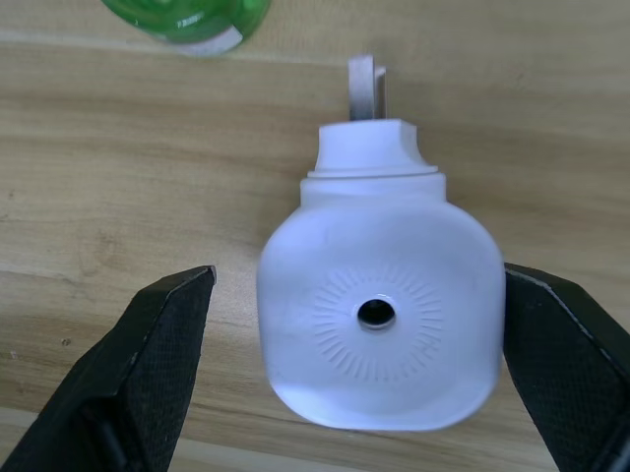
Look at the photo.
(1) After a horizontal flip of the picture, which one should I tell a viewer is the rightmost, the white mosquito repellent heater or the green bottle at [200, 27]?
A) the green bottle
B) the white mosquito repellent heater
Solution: A) the green bottle
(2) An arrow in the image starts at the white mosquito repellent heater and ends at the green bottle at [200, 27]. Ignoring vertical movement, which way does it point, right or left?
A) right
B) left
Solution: B) left
